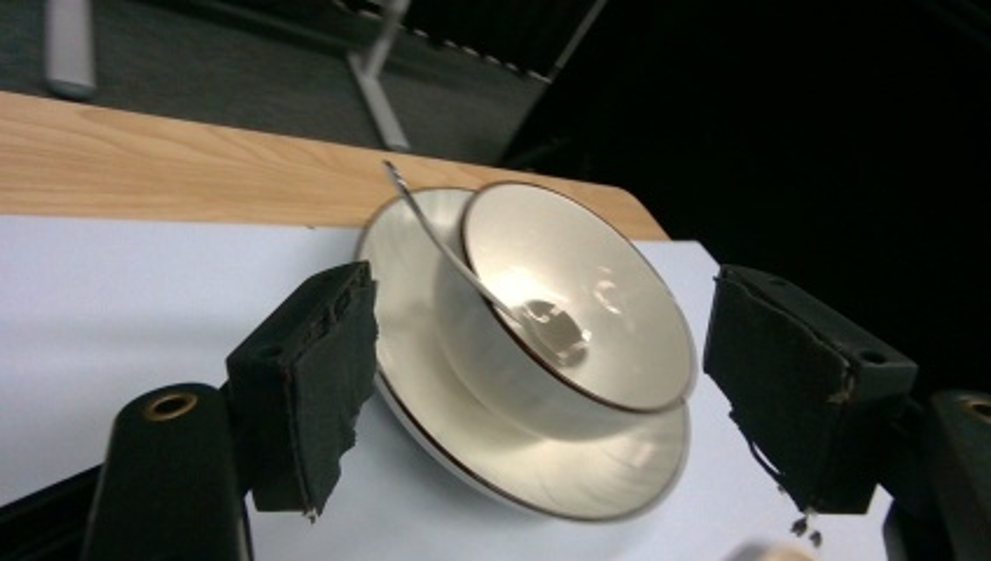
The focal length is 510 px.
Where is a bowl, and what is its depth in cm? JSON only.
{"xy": [545, 253], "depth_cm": 24.2}
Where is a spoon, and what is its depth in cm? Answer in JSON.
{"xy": [545, 321], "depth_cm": 23.5}
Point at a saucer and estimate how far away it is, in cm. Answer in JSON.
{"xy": [599, 478], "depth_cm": 21.6}
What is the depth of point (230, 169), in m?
0.274
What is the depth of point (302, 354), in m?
0.068
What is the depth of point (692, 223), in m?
1.198
